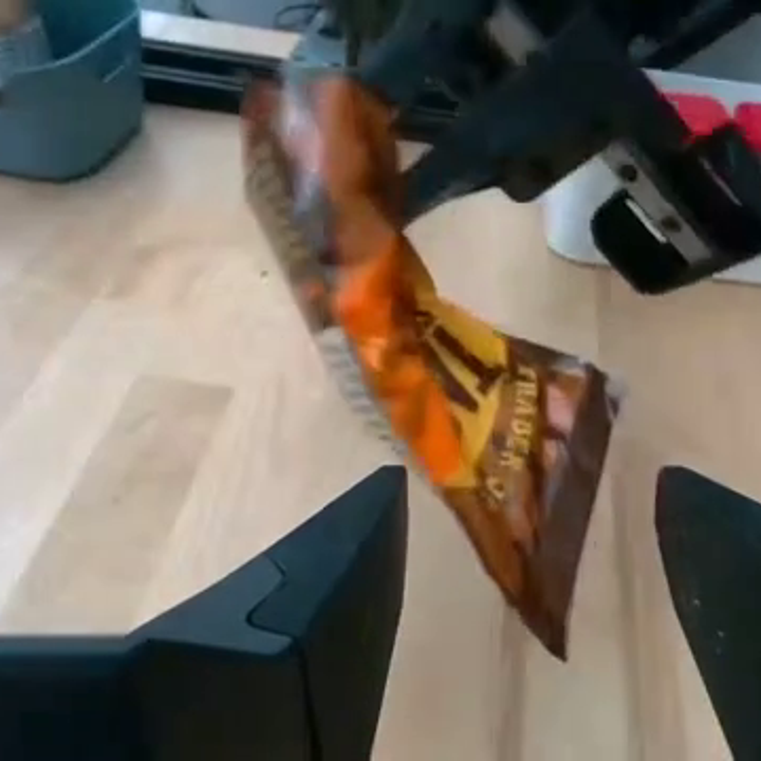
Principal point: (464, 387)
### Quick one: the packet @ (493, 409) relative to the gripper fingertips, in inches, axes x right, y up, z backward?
-0.1, 0.6, -1.6

